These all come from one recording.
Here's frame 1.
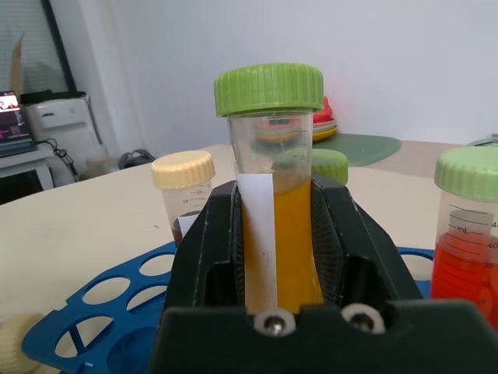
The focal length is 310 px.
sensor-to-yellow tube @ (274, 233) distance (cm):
8.8
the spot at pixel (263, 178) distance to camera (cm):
8.5
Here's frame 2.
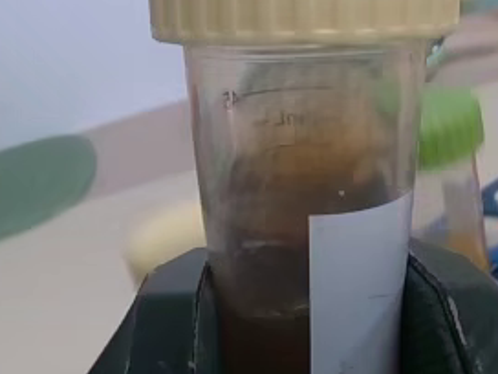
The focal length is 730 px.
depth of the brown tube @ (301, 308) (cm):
7.7
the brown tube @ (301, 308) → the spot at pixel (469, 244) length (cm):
13.2
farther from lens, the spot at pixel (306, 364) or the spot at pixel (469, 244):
spot at pixel (469, 244)
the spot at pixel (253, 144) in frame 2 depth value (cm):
7.5
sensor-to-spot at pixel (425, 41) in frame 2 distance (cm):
7.4
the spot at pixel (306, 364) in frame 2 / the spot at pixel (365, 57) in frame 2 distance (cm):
3.3
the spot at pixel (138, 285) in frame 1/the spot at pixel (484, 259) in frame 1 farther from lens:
spot at pixel (138, 285) in frame 1
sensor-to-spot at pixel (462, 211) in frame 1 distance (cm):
11.8
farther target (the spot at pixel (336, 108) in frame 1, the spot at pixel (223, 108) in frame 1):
spot at pixel (336, 108) in frame 1
